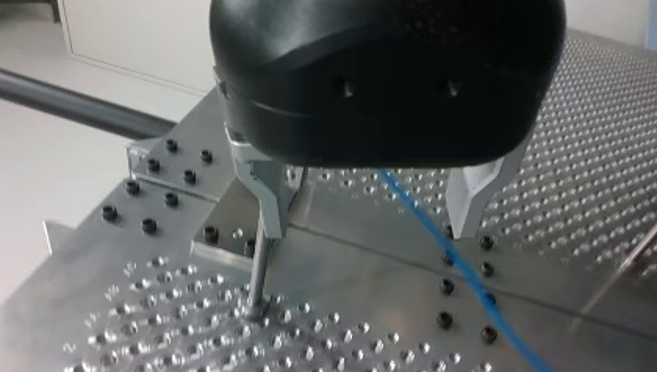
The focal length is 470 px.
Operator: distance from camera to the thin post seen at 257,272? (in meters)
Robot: 0.275 m
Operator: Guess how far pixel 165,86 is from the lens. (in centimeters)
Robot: 171.7 cm
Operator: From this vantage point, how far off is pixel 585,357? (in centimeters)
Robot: 32.0 cm
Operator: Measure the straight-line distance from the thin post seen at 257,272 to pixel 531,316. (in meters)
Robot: 0.202 m
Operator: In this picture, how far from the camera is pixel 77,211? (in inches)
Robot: 48.7 in
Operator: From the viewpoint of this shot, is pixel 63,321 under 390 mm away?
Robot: yes
